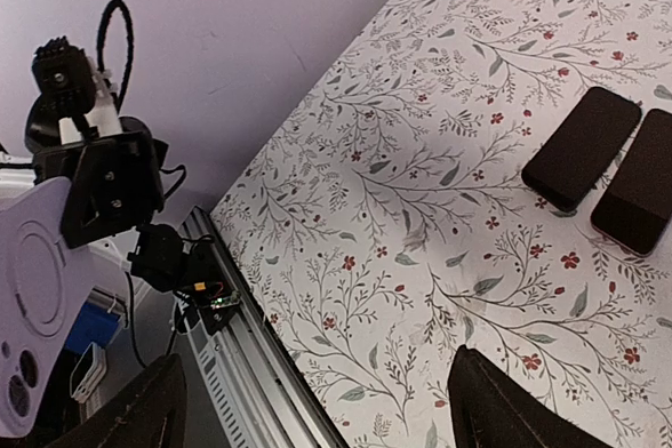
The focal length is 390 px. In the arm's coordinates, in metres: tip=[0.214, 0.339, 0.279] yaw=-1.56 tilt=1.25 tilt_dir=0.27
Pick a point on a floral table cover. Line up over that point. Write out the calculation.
Floral table cover: at (437, 190)
Spot straight below the gripper: (519, 407)
Error right in the image ≈ -0.031 m
Error up in the image ≈ 0.251 m
Image right, in the arm's axes = (cos(yaw), sin(yaw)) = (cos(-1.56), sin(-1.56)) = (0.011, -1.000)
Image up, in the arm's axes = (-sin(yaw), cos(yaw)) = (1.000, 0.011)
Move = error right × image right + error up × image up = -0.031 × (0.011, -1.000) + 0.251 × (1.000, 0.011) = (0.251, 0.034) m
Target = tip + move = (0.214, 0.339) + (0.251, 0.034) = (0.465, 0.373) m
Length of the move = √(0.251² + 0.034²) = 0.253 m
Lined up already (within 0.02 m)? 0.253 ≥ 0.02, so no
